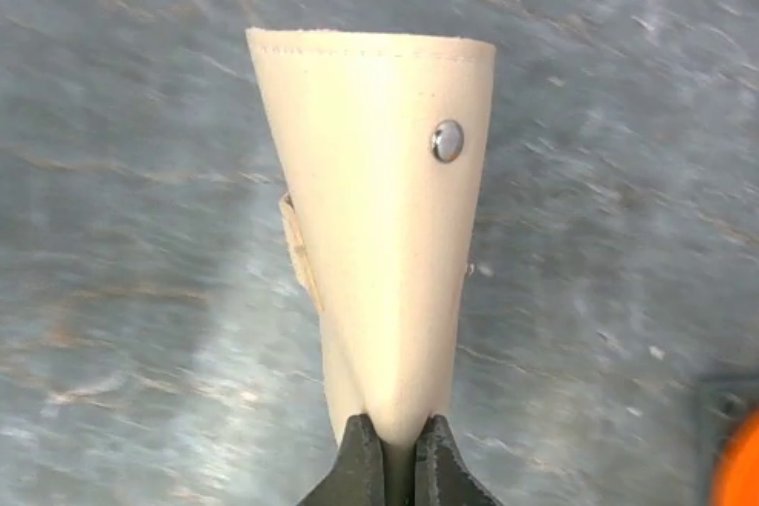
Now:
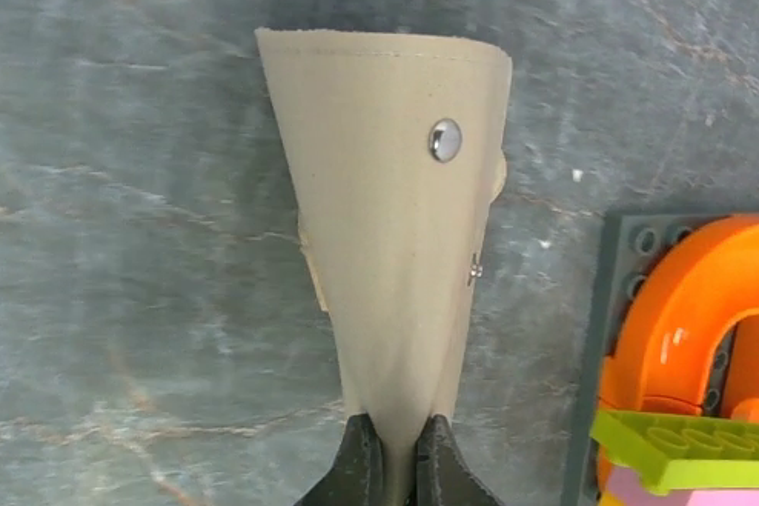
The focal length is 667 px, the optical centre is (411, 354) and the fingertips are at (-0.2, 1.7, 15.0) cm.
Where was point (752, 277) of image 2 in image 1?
out of view
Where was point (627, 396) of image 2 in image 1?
out of view
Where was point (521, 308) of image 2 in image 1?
[620, 466]
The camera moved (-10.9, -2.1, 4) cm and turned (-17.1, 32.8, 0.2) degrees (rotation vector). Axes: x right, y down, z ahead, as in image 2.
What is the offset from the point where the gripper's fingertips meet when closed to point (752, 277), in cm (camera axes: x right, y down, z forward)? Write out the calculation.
Same point in image 1: out of view, so can't triangulate
Depth by eye ~ 22.7 cm
Right of the camera = (x - centre x) * depth / focal length = (752 - 411) * 22.7 / 667 = 11.6 cm
Down from the camera = (y - centre y) * depth / focal length = (277 - 354) * 22.7 / 667 = -2.6 cm
From the fingertips = (right, down, depth) - fingertips = (11.6, -2.6, 22.7) - (-0.2, 1.7, 15.0) = (11.8, -4.3, 7.7) cm
Is that point where the fingertips would close? no
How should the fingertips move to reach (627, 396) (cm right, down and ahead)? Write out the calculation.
Same point in image 1: out of view, so can't triangulate
Depth by eye ~ 22.2 cm
Right of the camera = (x - centre x) * depth / focal length = (627 - 411) * 22.2 / 667 = 7.2 cm
Down from the camera = (y - centre y) * depth / focal length = (396 - 354) * 22.2 / 667 = 1.4 cm
From the fingertips = (right, down, depth) - fingertips = (7.2, 1.4, 22.2) - (-0.2, 1.7, 15.0) = (7.4, -0.3, 7.2) cm
Is that point where the fingertips would close? no
